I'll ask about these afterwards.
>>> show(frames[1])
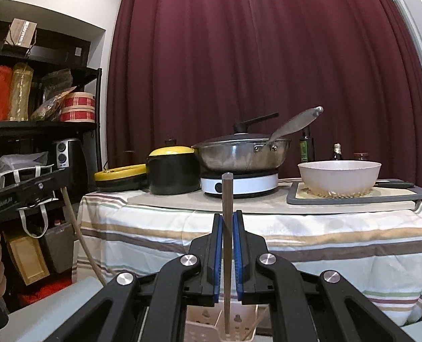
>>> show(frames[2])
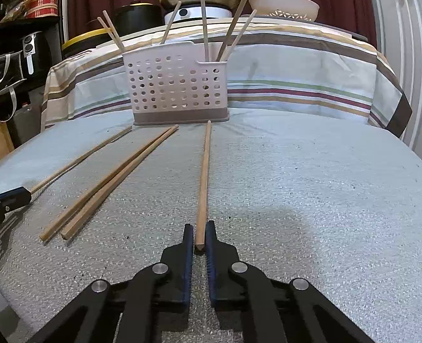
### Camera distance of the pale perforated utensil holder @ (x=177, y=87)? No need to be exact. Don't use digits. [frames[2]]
Thirty-two centimetres

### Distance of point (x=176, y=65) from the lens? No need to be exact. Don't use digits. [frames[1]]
One hundred seven centimetres

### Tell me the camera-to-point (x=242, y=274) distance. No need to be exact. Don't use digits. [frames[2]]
Seven centimetres

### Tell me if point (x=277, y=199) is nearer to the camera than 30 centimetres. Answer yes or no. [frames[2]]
Yes

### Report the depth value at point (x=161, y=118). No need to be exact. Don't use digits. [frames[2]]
Thirty-five centimetres

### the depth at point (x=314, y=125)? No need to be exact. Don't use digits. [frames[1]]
Eighty-one centimetres

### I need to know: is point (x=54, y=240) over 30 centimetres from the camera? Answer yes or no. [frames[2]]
No

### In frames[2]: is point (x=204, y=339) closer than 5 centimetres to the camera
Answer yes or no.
No

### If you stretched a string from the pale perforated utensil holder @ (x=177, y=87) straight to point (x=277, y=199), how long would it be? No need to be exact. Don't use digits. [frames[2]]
Twenty-six centimetres

